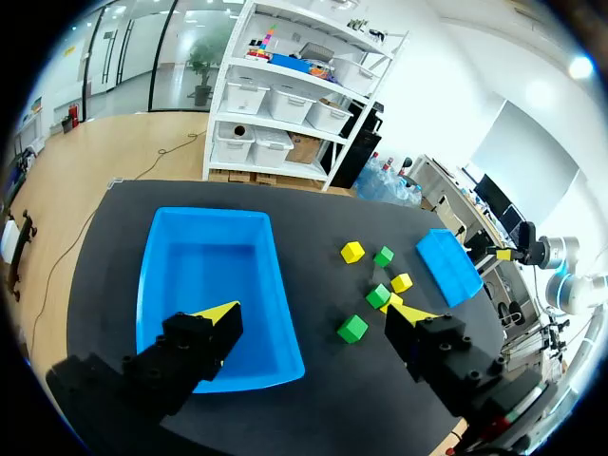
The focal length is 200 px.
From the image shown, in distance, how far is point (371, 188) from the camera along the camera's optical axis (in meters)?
1.924

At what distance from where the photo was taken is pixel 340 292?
33.9cm

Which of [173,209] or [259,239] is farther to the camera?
[259,239]

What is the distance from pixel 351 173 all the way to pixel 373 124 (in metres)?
0.552

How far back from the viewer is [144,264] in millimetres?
162

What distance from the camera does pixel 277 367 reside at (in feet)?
0.697

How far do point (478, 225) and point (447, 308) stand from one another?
8.772 ft

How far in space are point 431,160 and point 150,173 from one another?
3.246 meters

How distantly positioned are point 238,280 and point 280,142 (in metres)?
1.395

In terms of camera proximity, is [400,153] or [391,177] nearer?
[391,177]

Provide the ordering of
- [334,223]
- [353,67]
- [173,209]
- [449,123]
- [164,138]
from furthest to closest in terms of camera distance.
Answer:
1. [449,123]
2. [164,138]
3. [353,67]
4. [334,223]
5. [173,209]

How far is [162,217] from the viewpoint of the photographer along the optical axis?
8.63 inches

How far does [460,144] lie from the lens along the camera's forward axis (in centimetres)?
246.2

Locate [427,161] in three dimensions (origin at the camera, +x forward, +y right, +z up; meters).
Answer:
(2.401, 1.639, 1.007)

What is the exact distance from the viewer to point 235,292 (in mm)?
262

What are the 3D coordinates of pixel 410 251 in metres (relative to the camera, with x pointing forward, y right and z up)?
(0.518, 0.276, -0.054)

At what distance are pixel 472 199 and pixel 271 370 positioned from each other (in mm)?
2684

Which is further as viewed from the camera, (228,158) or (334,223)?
(228,158)

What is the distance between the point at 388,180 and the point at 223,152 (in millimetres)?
1470

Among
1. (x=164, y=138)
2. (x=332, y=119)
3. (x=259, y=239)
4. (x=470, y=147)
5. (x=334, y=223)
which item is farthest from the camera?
(x=470, y=147)

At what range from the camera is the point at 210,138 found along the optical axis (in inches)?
46.22

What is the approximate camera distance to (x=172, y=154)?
1.393 metres

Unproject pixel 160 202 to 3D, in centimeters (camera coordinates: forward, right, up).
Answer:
(29.6, -29.2, 5.6)
